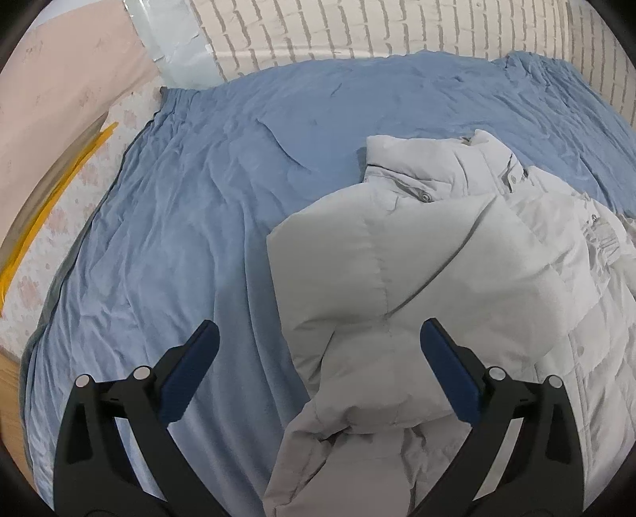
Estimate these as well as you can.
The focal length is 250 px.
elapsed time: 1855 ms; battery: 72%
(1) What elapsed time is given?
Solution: 1855 ms
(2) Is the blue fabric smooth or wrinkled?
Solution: The blue fabric is wrinkled.
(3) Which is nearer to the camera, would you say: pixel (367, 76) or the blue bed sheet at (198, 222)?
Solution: the blue bed sheet at (198, 222)
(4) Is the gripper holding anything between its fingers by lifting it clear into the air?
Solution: No, nothing is lifted.
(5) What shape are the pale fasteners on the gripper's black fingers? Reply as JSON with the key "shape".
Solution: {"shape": "round"}
